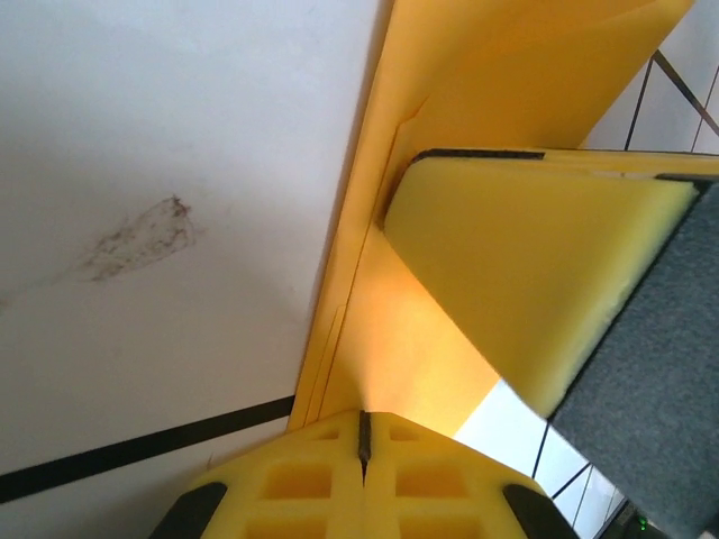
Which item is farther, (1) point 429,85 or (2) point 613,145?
(2) point 613,145

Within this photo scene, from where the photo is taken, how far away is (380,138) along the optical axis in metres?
0.075

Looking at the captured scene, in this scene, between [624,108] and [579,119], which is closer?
[579,119]

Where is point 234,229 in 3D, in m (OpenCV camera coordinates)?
(-0.017, -0.006, 0.063)

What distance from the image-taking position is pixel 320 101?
0.067 m

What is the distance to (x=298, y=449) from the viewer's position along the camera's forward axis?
0.074 meters

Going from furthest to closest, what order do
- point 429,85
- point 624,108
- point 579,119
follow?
point 624,108 > point 579,119 > point 429,85

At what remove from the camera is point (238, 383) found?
0.233ft

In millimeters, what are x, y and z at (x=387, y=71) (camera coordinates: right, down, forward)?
(5, -32, 71)

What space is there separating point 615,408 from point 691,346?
12 mm

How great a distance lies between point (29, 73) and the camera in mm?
43

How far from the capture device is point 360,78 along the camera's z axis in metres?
0.071

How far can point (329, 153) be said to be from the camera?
2.79 inches

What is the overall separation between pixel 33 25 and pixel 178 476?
6.1 centimetres

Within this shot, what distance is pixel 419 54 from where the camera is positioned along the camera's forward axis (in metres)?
0.074

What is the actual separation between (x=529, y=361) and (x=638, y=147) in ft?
0.502

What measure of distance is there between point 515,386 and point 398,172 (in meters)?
0.041
